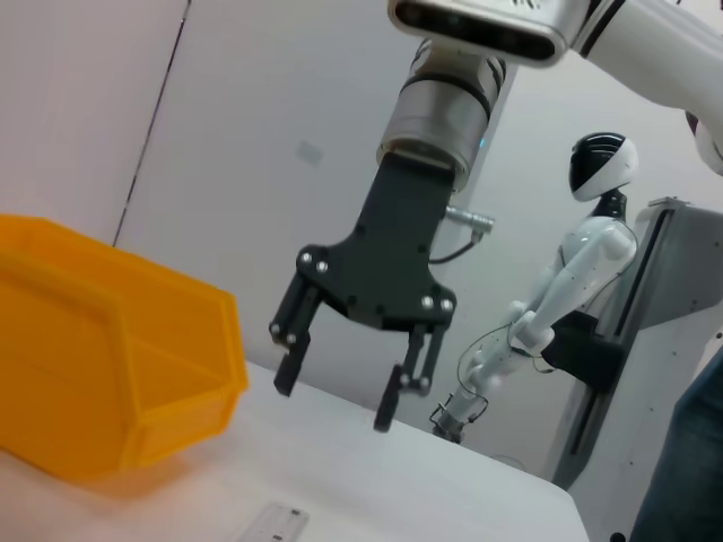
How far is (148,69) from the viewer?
2.662 ft

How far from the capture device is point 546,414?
2.205 meters

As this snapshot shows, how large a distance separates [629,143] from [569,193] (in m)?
0.320

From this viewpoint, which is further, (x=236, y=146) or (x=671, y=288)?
(x=671, y=288)

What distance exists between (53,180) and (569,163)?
1888 millimetres

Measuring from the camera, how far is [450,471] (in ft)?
2.216

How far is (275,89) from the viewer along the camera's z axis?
84.1 cm

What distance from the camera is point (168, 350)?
52.4 centimetres

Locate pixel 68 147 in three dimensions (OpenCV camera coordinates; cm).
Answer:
(-29.2, -13.0, 70.9)

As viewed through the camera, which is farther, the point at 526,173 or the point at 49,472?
the point at 526,173

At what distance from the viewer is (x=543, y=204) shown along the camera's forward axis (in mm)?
2295

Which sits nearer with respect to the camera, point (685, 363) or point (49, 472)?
point (49, 472)

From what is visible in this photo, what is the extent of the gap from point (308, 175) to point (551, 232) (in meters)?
1.620

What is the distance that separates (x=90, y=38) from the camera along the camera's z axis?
0.682 metres

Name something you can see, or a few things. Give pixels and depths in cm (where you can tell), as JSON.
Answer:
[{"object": "trash can", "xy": [103, 373], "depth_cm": 39.6}, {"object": "ruler", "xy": [276, 526]}]

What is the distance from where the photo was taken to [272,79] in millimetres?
840

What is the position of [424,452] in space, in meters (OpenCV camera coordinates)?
(0.072, 0.183, 0.708)

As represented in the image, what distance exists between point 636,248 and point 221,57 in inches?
58.81
